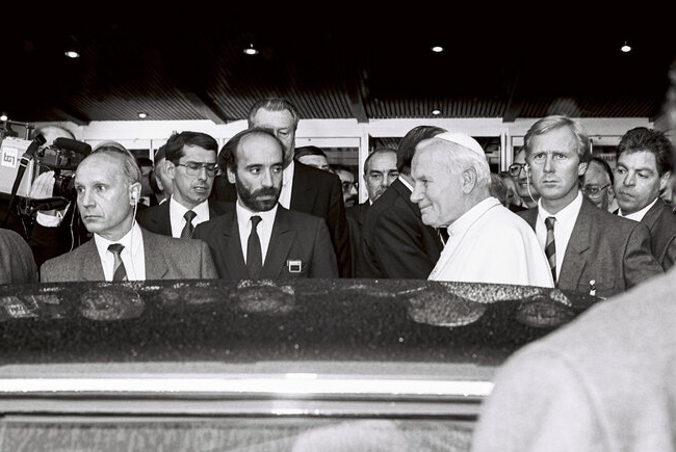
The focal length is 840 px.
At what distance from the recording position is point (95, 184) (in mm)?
3295

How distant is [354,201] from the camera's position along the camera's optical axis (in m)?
9.47

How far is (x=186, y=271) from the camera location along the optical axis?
3.16 m

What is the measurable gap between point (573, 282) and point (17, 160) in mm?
2705

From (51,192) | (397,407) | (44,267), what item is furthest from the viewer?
(51,192)

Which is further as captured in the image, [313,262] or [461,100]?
[461,100]

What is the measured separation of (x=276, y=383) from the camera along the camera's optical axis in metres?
1.12

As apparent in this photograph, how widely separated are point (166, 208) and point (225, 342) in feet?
10.8

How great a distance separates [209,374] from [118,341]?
163 mm

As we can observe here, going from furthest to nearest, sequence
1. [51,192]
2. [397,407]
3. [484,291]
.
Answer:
[51,192] > [484,291] > [397,407]

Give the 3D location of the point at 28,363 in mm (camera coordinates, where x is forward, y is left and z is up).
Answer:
(1174, 430, -191)

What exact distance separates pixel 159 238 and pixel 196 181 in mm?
1160

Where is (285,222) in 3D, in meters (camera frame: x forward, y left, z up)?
(3.64, 0.23, 0.01)

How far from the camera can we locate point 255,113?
15.0 feet

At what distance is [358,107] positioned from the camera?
1549 cm

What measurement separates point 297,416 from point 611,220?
2410 mm

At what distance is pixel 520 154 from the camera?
6.17 meters

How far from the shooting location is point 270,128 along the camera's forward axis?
4.43 metres

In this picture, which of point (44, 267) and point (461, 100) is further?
point (461, 100)

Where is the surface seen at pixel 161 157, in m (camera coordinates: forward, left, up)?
(4.92, 1.02, 0.40)

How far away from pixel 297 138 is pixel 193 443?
16.0 m

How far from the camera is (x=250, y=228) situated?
12.0 feet

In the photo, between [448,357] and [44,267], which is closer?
[448,357]
